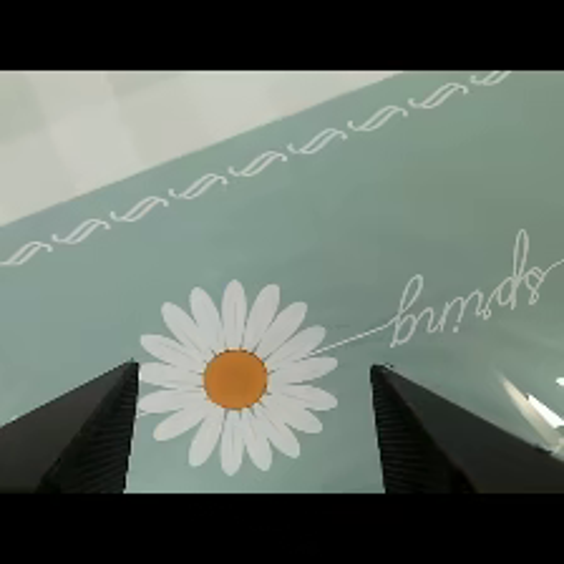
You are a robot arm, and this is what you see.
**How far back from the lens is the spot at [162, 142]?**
32.7cm

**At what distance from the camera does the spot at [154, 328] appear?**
34.8cm

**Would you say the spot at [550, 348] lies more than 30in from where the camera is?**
no

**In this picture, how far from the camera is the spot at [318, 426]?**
36.6cm

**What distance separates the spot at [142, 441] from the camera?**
36.3cm

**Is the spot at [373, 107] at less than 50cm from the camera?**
yes

